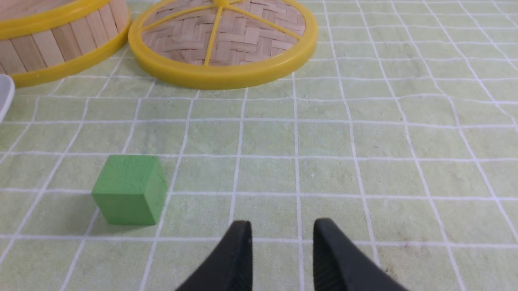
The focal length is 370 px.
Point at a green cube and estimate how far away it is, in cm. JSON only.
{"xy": [130, 188], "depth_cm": 23.2}
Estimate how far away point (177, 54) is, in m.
0.382
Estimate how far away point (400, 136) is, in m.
0.317
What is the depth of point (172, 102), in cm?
35.3
